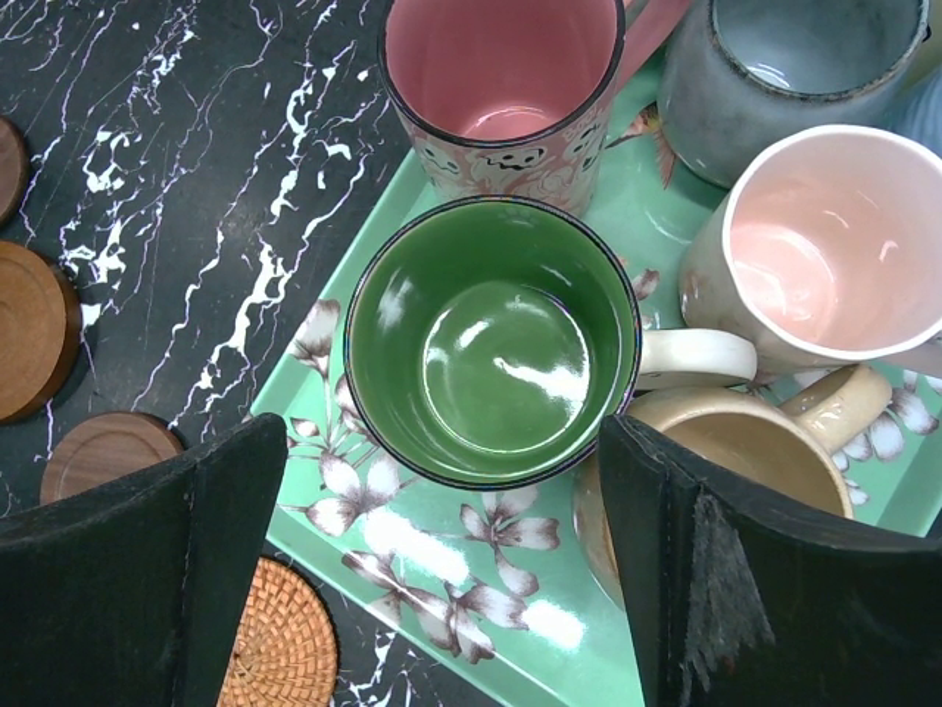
Prompt: What lateral offset separates the green cup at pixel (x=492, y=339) from the gripper's fingertips (metres)?
Response: Close to 0.020 m to the right.

Prompt: Work out how far left or right the wicker coaster at pixel (x=283, y=663) is from the claw. [metres]
Response: 0.091 m to the left, approximately.

Prompt: left or right for the floral tray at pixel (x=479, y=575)
Response: Looks like right.

Prompt: Looking down the gripper's axis, how far ahead of the tips is the rimmed wooden coaster at pixel (x=40, y=310) (metres)?
Response: Close to 0.157 m.

